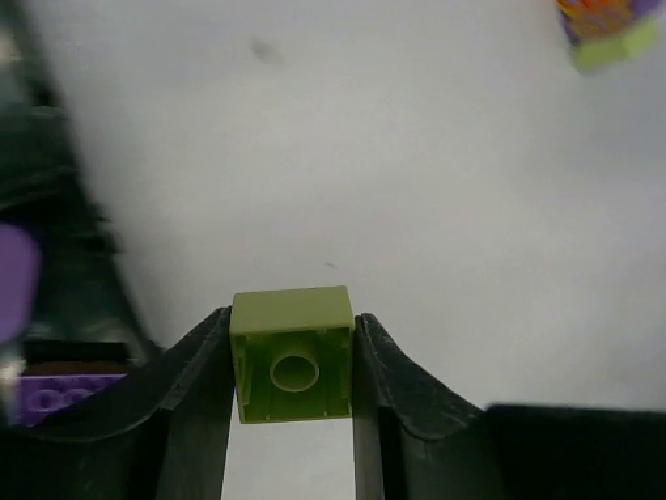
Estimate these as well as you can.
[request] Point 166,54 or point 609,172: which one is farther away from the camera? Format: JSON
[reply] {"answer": "point 609,172"}
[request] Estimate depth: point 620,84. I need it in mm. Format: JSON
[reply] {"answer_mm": 440}
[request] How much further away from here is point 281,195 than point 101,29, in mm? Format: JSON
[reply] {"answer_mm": 60}
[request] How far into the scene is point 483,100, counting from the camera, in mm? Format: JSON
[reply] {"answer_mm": 384}
